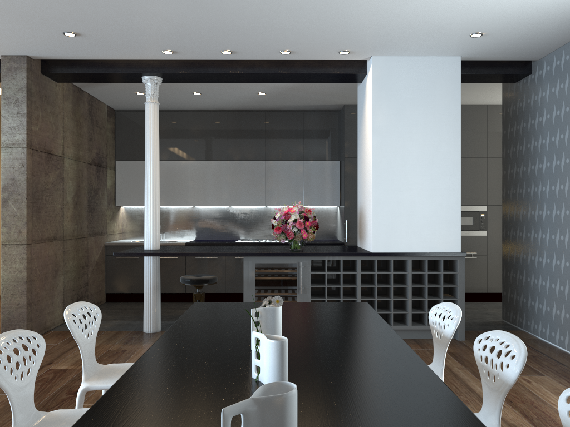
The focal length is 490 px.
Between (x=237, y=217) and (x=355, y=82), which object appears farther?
(x=237, y=217)

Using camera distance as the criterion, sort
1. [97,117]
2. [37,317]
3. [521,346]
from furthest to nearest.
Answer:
[97,117] → [37,317] → [521,346]

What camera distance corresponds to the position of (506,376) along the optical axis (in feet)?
6.33

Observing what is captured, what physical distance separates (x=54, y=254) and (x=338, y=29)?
4.05 meters

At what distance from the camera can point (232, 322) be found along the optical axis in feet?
9.15

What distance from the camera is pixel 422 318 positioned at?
537 centimetres

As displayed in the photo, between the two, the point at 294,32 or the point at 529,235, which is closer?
the point at 294,32

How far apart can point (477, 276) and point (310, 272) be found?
347cm

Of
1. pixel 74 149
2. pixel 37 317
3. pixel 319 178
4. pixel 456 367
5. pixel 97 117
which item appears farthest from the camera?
pixel 319 178

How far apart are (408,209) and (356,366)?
3.41 metres

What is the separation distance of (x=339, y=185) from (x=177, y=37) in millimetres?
3919

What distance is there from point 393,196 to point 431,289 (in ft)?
3.94

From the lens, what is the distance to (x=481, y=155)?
744 cm

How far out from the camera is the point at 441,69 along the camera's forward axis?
518 centimetres

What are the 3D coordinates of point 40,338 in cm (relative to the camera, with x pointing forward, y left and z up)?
(228, 113, -58)

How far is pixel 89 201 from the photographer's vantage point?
6803 millimetres

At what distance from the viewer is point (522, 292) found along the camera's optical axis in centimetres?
568

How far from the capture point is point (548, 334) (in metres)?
5.13

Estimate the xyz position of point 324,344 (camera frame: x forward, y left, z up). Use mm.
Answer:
(2315, -187, -615)

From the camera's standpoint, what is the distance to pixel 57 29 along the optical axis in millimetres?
4427

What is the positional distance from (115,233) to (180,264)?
1.30 m

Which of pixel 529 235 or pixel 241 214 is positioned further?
pixel 241 214

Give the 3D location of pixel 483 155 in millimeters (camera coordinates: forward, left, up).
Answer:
(7444, -2993, 869)
